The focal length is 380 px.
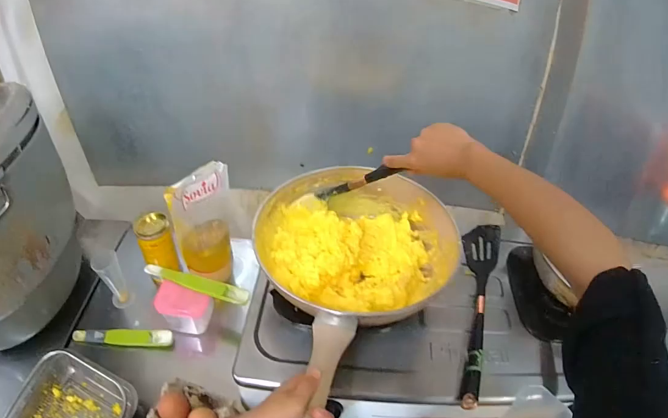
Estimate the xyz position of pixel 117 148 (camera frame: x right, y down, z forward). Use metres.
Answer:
(-0.553, -0.177, 0.856)

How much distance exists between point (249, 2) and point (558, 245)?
0.67 meters

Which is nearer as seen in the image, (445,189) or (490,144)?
(490,144)

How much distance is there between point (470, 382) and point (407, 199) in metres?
0.33

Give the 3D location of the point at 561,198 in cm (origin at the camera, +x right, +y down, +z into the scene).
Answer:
(20.5, -1.6, 29.3)

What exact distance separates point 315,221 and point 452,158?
26.3 centimetres

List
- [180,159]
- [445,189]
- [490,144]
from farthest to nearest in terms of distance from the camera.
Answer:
[445,189] > [180,159] > [490,144]

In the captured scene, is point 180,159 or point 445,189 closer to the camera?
point 180,159

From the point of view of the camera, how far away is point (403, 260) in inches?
22.82

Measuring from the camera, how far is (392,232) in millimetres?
606

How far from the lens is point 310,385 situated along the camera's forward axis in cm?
33.4

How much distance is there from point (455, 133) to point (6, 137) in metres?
0.63

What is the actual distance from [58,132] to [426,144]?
934mm

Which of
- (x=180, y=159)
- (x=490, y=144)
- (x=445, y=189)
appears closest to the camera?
(x=490, y=144)

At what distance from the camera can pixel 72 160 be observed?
87.2 centimetres

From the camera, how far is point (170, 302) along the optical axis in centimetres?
58.9

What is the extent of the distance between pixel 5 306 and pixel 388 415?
65.1cm

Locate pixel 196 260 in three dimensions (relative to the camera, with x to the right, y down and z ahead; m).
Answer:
(-0.267, 0.099, 0.691)

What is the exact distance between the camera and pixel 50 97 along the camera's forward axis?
29.43 inches

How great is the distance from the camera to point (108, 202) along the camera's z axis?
3.258ft

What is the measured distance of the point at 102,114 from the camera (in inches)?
31.41

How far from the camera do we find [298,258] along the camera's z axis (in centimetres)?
55.2
